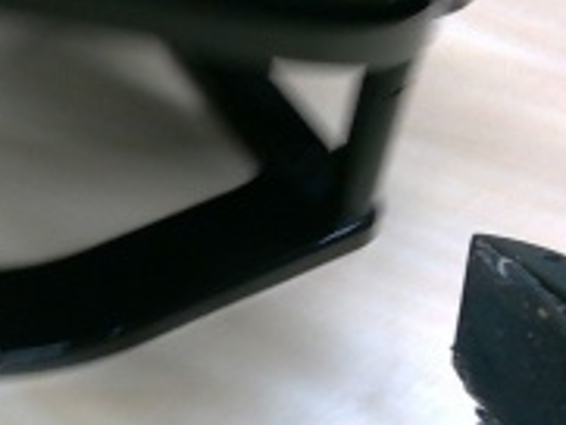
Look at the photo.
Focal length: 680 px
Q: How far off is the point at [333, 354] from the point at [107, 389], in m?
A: 0.08m.
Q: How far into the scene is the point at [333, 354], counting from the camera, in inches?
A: 9in.
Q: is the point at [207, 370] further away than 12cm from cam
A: Yes.
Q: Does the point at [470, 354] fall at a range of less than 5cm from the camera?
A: No.
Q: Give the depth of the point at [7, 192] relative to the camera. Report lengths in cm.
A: 26cm.
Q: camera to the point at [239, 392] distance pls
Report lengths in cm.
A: 22cm.
